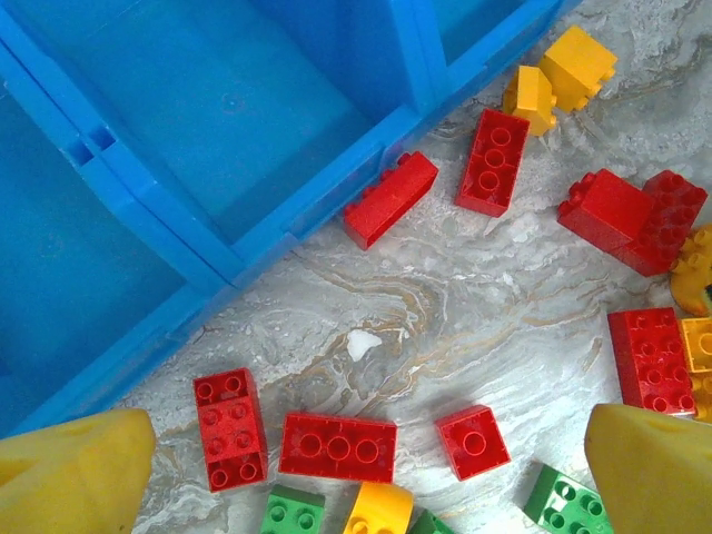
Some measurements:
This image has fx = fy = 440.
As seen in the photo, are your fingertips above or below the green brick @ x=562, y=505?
Above
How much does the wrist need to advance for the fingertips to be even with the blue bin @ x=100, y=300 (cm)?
Roughly 16.9 centimetres
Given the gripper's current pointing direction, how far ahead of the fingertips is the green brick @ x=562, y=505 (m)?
Roughly 0.094 metres
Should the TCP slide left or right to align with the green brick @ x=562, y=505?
Right
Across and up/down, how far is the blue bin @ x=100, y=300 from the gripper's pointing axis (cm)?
17.0 centimetres left, then 6.6 centimetres down
